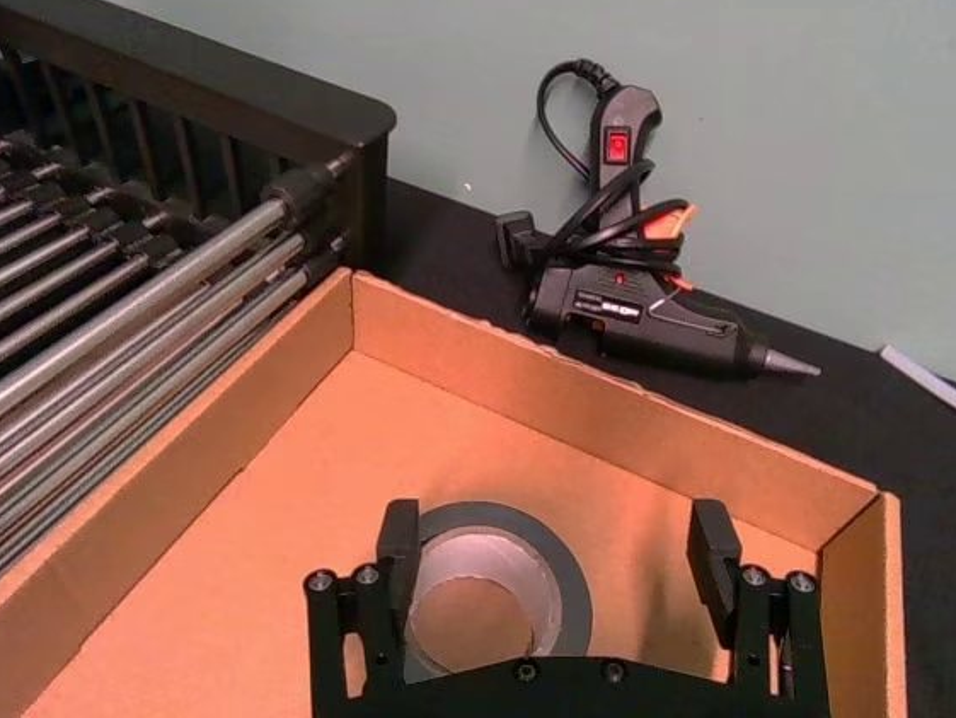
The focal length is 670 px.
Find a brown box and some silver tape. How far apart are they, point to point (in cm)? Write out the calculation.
Brown box: at (159, 606), depth ≈ 18.6 cm
Silver tape: at (472, 539), depth ≈ 19.8 cm
Offset across the image ≈ 8.8 cm
Depth offset = 19.8 - 18.6 = 1.2 cm
Total distance = √(offset across the image² + depth offset²) = √(8.8² + 1.2²) = 8.9 cm
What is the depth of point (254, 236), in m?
0.197
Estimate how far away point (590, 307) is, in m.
0.275
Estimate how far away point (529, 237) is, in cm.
29.4
